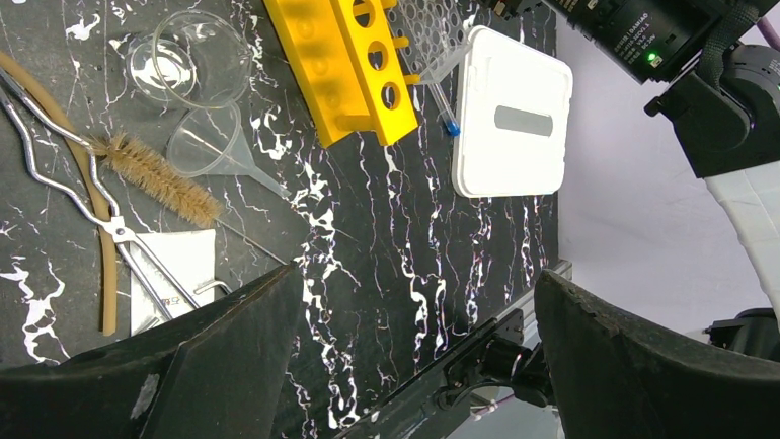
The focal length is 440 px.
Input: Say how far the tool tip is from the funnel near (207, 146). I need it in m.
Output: 0.257
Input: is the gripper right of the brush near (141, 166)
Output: yep
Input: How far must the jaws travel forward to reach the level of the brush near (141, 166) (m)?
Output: 0.129
